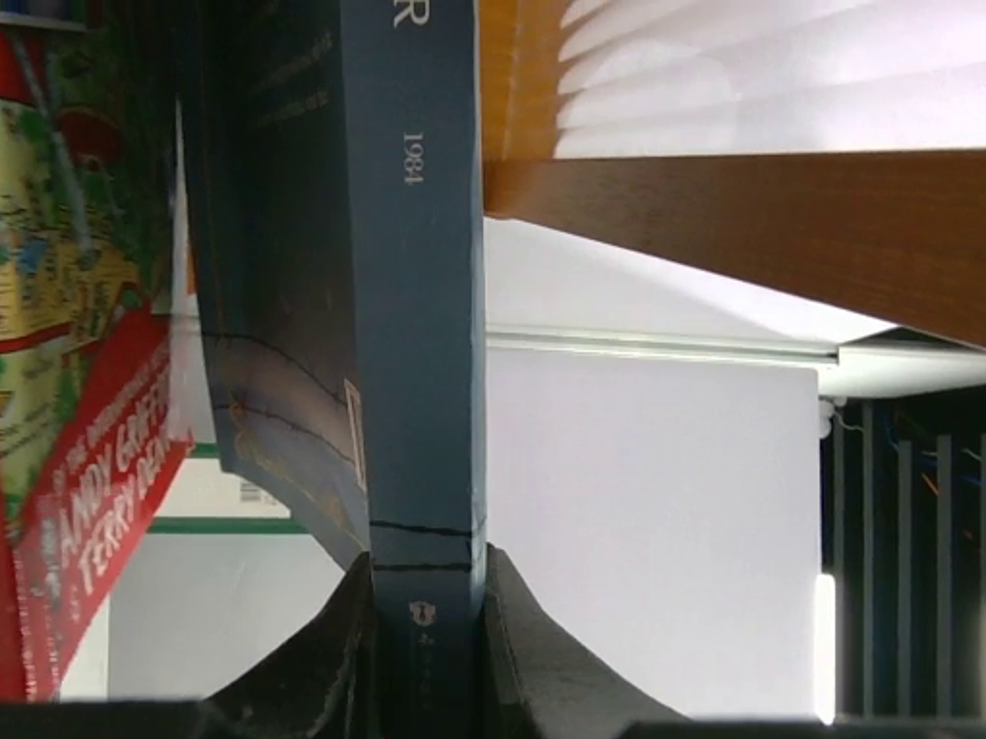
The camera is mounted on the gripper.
What's the range from the camera to the dark blue book seen at column 289, row 246? 14.4 centimeters
I need to line up with the red book seen at column 0, row 155. How far sideways? left 5.5 centimeters
distance from camera to the red book seen at column 0, row 155? 9.6 centimeters
In which direction and by how much should the end effector translate sideways to align with the dark blue book seen at column 289, row 246? left 2.8 centimeters
